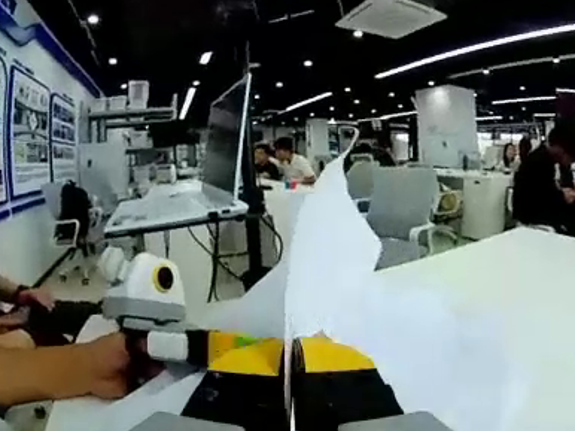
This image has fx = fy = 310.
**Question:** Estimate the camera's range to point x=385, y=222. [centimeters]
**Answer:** around 205.9 cm

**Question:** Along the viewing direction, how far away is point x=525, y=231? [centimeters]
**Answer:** around 78.0 cm

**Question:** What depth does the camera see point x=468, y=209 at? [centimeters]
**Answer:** around 318.4 cm

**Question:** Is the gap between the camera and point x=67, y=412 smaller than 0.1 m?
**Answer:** no

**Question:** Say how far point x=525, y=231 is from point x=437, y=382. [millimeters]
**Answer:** around 788 mm

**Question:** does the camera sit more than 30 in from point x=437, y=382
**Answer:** no

